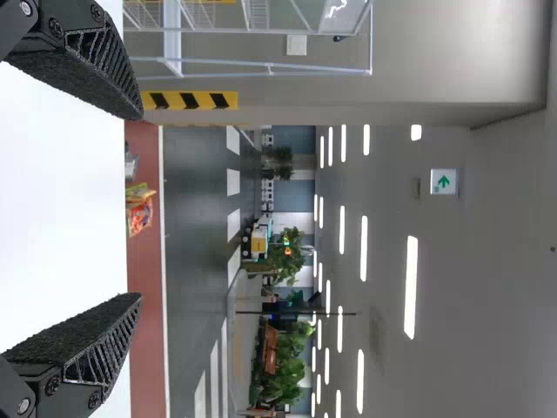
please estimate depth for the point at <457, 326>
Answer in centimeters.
That's 318.3 centimeters.
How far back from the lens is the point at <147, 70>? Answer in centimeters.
Approximately 209.3 centimeters.
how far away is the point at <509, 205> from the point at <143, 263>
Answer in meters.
Best guess: 2.772 meters.
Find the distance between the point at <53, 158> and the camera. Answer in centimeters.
I'd say 41.0 centimeters.
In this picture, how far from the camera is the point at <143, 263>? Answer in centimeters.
Approximately 266.5 centimeters.
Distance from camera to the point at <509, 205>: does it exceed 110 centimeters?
yes
